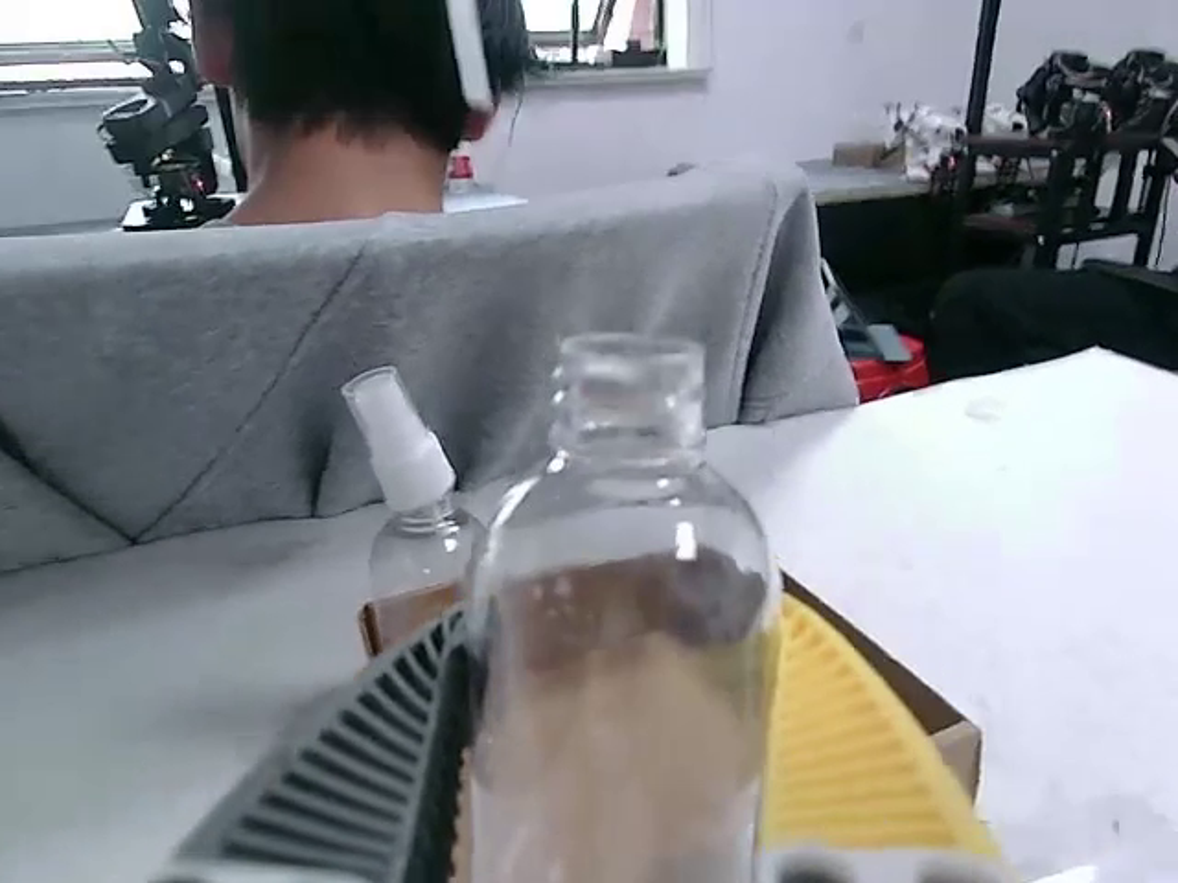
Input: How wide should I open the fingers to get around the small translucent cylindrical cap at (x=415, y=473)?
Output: 1.9 cm.
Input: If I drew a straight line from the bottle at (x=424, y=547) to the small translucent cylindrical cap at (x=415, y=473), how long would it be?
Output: 2.7 cm.
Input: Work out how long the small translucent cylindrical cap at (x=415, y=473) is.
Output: 4.6 cm.
